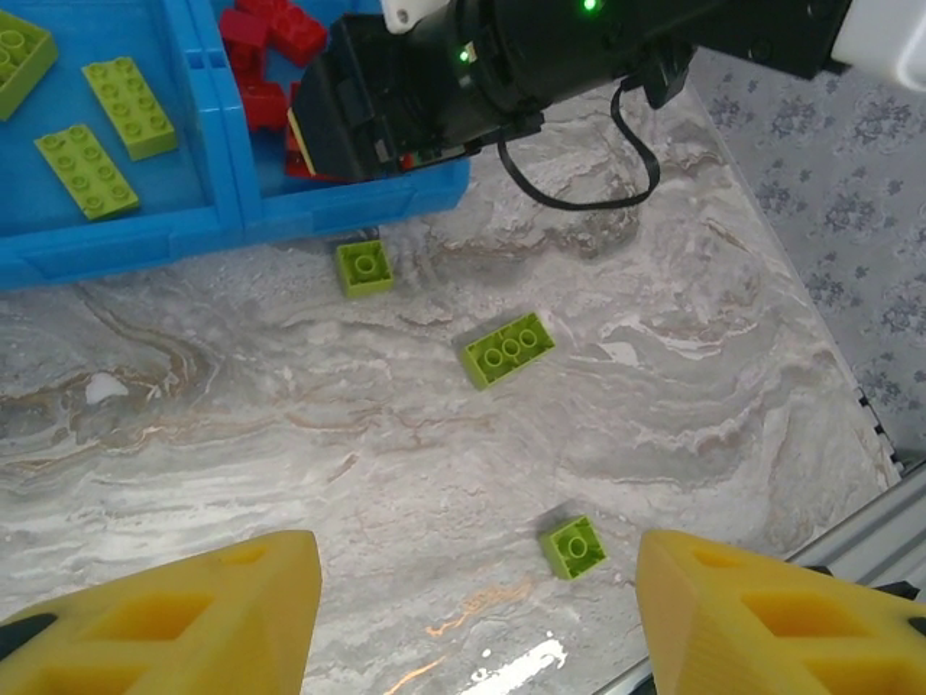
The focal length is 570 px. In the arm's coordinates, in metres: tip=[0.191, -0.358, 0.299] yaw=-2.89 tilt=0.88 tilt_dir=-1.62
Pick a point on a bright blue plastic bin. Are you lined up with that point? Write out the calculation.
Bright blue plastic bin: pixel (188, 216)
Where the gripper would land if it went straight down: (316, 571)
Error right in the image ≈ -0.097 m
Error up in the image ≈ 0.188 m
Image right, in the arm's axes = (cos(yaw), sin(yaw)) = (cos(-2.89), sin(-2.89)) = (-0.969, -0.249)
Image up, in the arm's axes = (-sin(yaw), cos(yaw)) = (0.249, -0.969)
Move = error right * image right + error up * image up = -0.097 * (-0.969, -0.249) + 0.188 * (0.249, -0.969) = (0.141, -0.158) m
Target = tip + move = (0.191, -0.358) + (0.141, -0.158) = (0.332, -0.516) m
Distance to move = sqrt(0.141^2 + (-0.158)^2) = 0.212 m
Lined up (within 0.02 m)? 0.212 >= 0.02, so no
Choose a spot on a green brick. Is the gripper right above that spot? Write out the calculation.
Green brick: pixel (120, 87)
Where the gripper would land if it went straight down: (316, 571)
Error right in the image ≈ -0.161 m
Error up in the image ≈ 0.294 m
Image right, in the arm's axes = (cos(yaw), sin(yaw)) = (cos(-2.89), sin(-2.89)) = (-0.969, -0.249)
Image up, in the arm's axes = (-sin(yaw), cos(yaw)) = (0.249, -0.969)
Move = error right * image right + error up * image up = -0.161 * (-0.969, -0.249) + 0.294 * (0.249, -0.969) = (0.229, -0.245) m
Target = tip + move = (0.191, -0.358) + (0.229, -0.245) = (0.420, -0.603) m
Distance to move = sqrt(0.229^2 + (-0.245)^2) = 0.335 m
Lined up (within 0.02 m)? 0.335 >= 0.02, so no
